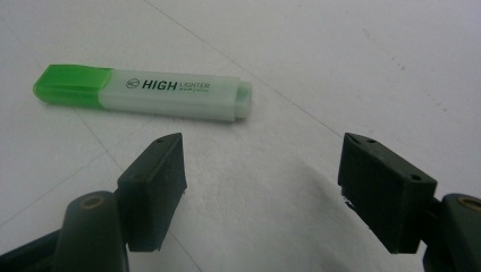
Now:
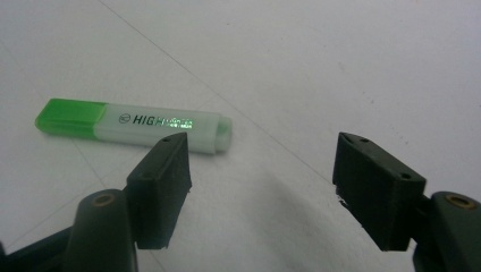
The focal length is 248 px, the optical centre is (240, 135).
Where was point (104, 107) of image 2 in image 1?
[110, 72]
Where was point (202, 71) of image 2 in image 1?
[215, 38]
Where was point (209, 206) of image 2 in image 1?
[229, 178]
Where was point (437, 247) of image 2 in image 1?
on the gripper
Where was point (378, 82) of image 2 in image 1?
[408, 47]
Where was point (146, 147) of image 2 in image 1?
[157, 116]
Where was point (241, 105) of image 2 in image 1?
[259, 72]
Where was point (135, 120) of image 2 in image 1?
[144, 85]
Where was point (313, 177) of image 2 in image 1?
hidden
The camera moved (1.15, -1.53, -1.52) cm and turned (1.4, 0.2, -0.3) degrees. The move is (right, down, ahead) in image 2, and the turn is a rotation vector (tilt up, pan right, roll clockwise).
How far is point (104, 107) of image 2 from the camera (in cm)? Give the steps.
Same point in image 1: (110, 72)
Lens distortion: small
With the camera's turn undone = (110, 72) rotated by (-1.4, -0.2, 0.3) degrees = (110, 78)
Parallax in y = 78 − 107 = -29 px
Pixels from centre = 78 − 135 = -57 px
Depth = (focal length × move down − pixels from centre × move ahead) ÷ parallax = (248 × (-1.53) − (-57) × (-1.52)) ÷ (-29) = (-379.44 − 86.64) ÷ (-29) = -466.08 ÷ (-29) = 16.1 cm
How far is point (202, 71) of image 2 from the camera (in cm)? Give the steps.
Same point in image 1: (215, 38)
Lens distortion: small
With the camera's turn undone = (215, 38) rotated by (-1.4, -0.2, 0.3) degrees = (215, 45)
Parallax in y = 45 − 71 = -26 px
Pixels from centre = 45 − 135 = -90 px
Depth = (focal length × move down − pixels from centre × move ahead) ÷ parallax = (248 × (-1.53) − (-90) × (-1.52)) ÷ (-26) = (-379.44 − 136.8) ÷ (-26) = -516.24 ÷ (-26) = 19.9 cm
